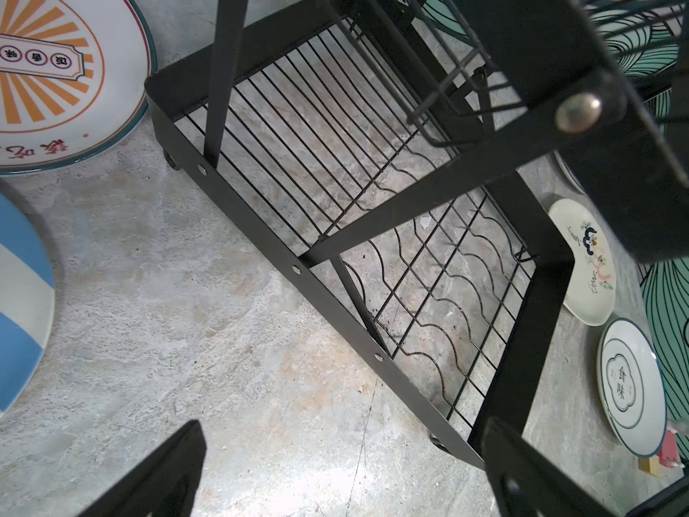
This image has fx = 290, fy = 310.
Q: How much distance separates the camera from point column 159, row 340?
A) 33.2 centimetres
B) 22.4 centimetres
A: B) 22.4 centimetres
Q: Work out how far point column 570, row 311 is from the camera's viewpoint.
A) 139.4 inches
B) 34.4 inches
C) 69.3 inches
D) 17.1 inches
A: D) 17.1 inches
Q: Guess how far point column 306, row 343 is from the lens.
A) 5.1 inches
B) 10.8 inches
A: B) 10.8 inches
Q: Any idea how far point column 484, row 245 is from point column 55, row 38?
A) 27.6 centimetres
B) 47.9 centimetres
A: B) 47.9 centimetres
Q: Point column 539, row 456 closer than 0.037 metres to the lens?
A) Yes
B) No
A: B) No
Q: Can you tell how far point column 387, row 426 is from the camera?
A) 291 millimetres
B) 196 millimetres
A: A) 291 millimetres
